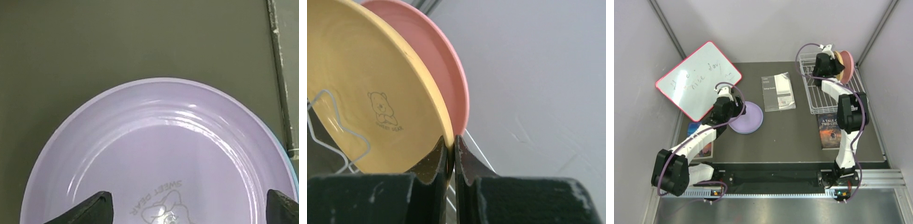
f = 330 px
Which way is the lavender plate at (155, 216) from the gripper, left or right?
A. left B. right
=> A
how far till the fingertips are even with the lavender plate at (155, 216)
A. 2.9cm B. 4.5cm C. 6.9cm
=> B
